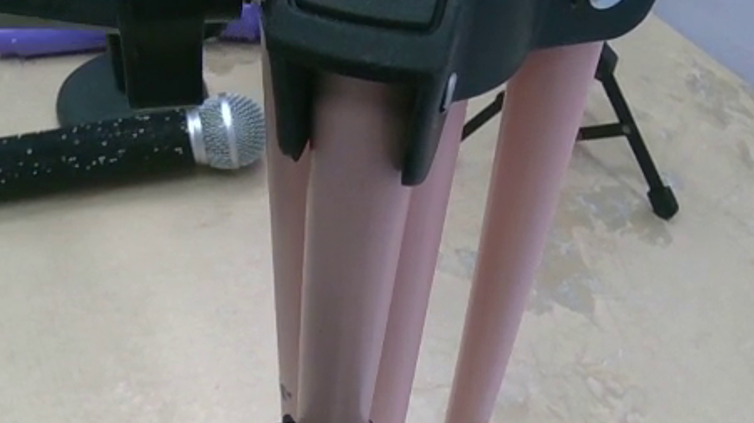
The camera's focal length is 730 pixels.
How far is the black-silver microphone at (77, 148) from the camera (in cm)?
46.7
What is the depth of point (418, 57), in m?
0.079
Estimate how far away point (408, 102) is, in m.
0.086
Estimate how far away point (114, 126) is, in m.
0.473
